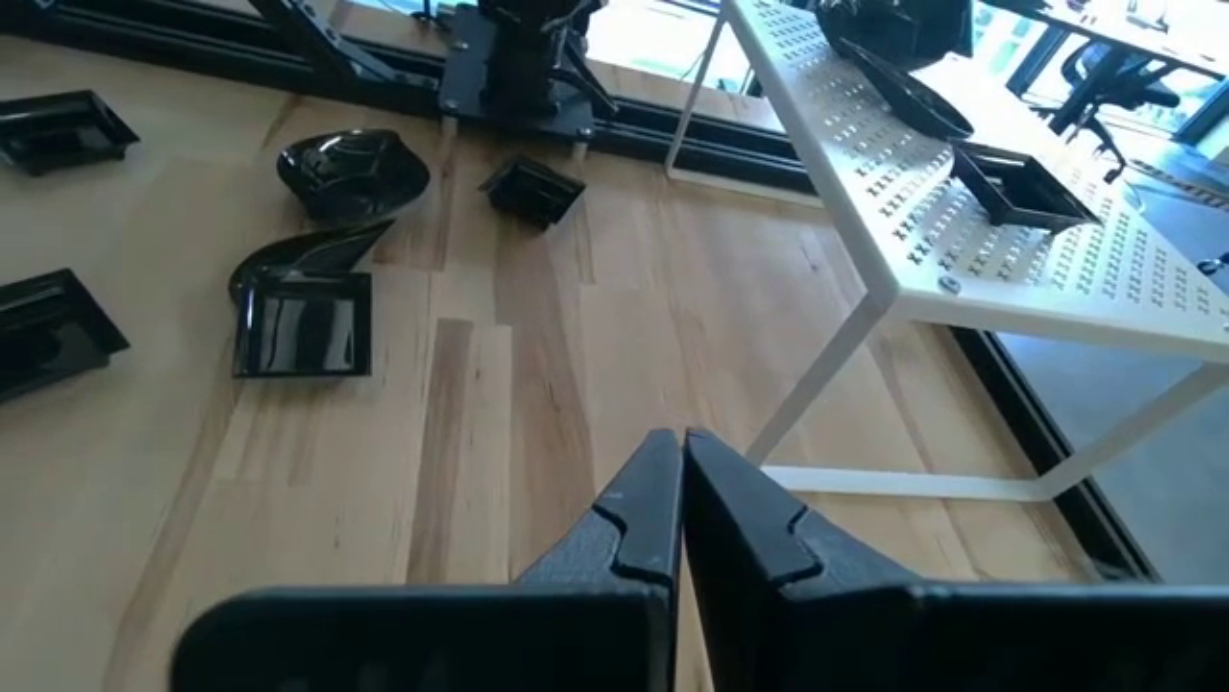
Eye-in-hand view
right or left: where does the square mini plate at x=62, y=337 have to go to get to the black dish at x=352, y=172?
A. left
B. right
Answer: B
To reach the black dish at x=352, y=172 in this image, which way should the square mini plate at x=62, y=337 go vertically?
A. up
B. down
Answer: A
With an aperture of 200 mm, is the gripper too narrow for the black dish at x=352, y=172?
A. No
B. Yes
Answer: A
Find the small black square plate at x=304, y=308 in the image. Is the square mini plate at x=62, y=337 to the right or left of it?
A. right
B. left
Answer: B
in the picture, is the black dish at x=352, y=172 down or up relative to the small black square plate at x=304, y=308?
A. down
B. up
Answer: B
